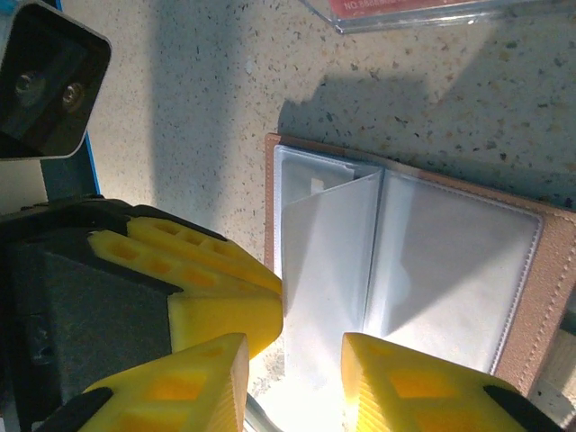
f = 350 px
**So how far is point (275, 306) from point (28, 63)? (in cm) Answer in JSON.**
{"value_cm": 9.8}

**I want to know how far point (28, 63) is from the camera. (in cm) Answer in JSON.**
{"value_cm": 9.5}

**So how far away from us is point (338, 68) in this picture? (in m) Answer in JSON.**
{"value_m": 0.164}

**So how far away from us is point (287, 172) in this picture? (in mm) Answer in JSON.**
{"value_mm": 193}

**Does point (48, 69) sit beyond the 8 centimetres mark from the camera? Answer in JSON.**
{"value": true}

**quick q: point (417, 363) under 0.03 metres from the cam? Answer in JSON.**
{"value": false}

